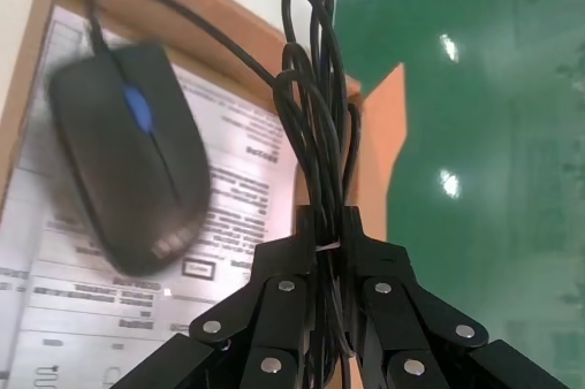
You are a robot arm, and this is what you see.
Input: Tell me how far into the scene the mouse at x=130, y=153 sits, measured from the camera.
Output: Approx. 0.239 metres.
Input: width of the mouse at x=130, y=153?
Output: Approx. 0.068 metres.
